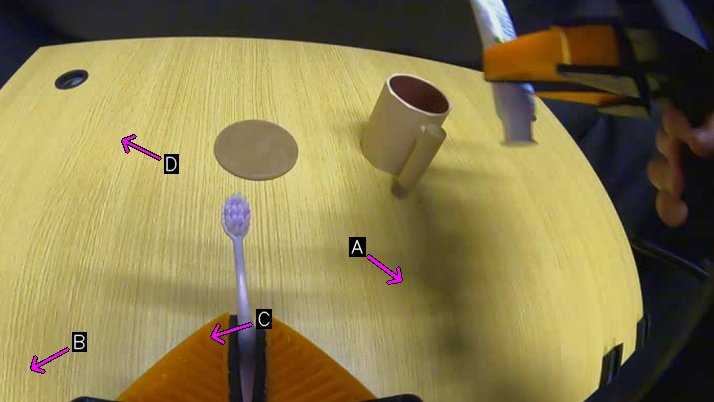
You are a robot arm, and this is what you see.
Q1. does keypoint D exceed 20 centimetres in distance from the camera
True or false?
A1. True

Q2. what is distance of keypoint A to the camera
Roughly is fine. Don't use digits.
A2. Thirty-one centimetres

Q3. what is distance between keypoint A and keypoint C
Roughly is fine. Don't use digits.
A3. Twenty-two centimetres

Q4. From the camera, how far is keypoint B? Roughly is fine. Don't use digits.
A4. Fourteen centimetres

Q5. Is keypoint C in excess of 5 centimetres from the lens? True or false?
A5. True

